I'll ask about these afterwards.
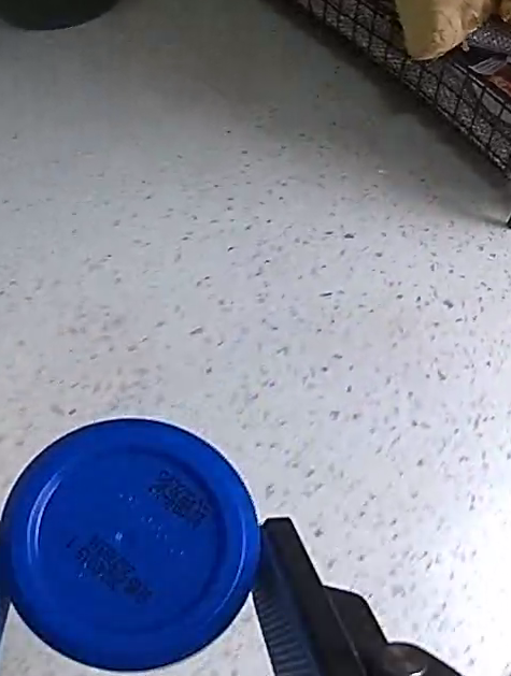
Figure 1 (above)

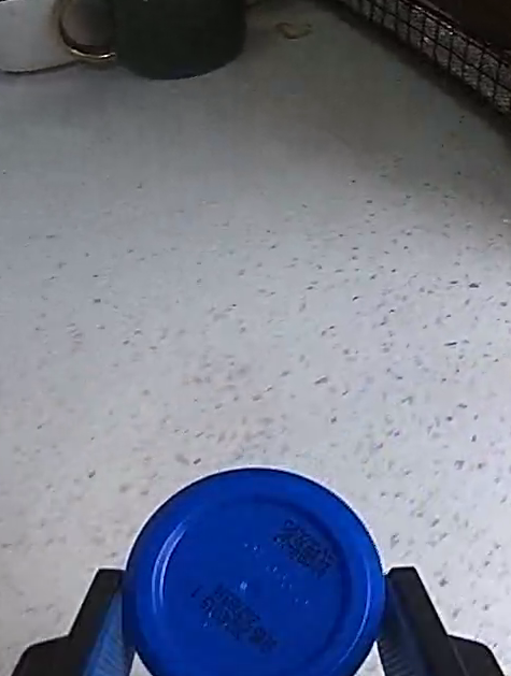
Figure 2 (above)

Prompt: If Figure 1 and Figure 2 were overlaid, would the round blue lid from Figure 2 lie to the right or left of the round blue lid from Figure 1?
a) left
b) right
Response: b

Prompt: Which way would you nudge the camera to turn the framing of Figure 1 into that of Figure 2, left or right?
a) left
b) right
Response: a

